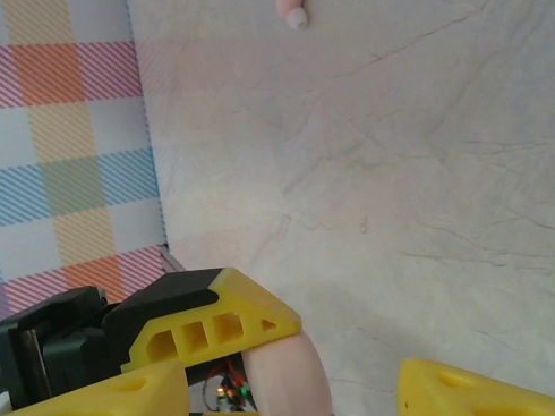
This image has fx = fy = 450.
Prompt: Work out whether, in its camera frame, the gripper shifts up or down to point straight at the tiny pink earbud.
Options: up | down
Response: up

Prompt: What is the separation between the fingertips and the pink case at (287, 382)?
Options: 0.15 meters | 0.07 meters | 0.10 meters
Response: 0.07 meters

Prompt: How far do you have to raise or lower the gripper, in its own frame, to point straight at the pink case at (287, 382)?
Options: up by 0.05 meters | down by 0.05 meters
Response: down by 0.05 meters

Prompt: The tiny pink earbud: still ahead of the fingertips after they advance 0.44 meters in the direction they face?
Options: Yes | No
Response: No

